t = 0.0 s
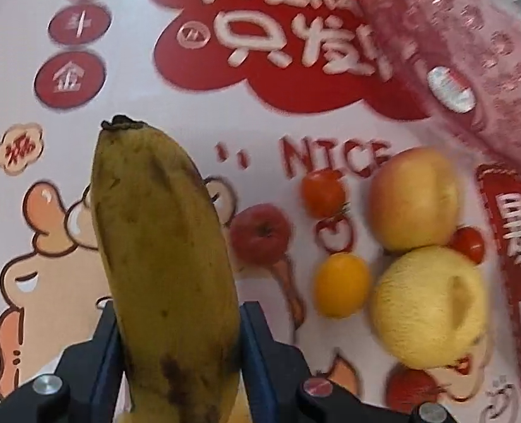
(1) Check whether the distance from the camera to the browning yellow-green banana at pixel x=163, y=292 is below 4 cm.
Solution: no
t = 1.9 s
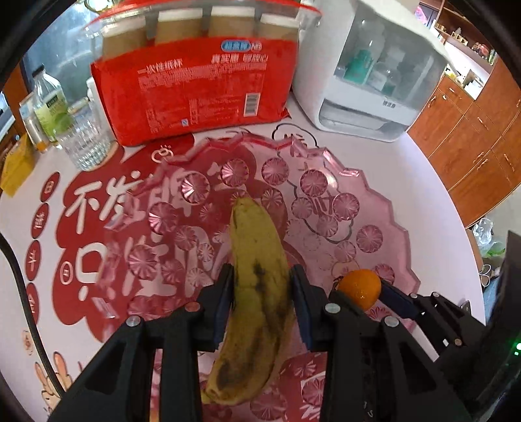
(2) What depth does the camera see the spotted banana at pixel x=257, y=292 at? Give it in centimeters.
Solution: 9.6 cm
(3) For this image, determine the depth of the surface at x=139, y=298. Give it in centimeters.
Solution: 12.8 cm
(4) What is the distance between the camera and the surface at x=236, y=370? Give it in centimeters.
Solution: 8.1 cm
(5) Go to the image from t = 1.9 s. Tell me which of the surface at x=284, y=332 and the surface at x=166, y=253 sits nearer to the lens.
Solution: the surface at x=284, y=332
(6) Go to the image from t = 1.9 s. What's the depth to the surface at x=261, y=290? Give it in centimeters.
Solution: 9.6 cm
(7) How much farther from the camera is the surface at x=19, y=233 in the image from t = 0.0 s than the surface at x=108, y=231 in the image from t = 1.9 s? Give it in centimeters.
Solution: 7.5 cm
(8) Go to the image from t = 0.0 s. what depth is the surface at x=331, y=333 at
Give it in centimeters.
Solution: 21.9 cm
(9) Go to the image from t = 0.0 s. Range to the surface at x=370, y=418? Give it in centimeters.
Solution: 7.6 cm
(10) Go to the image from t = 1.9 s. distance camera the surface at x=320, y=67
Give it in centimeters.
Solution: 22.8 cm
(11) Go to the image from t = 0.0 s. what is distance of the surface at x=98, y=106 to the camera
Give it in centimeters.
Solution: 24.5 cm
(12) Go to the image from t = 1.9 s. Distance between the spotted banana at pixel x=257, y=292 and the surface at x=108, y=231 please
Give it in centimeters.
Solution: 12.1 cm
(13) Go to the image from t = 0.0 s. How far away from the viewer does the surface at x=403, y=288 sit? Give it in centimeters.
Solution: 18.7 cm
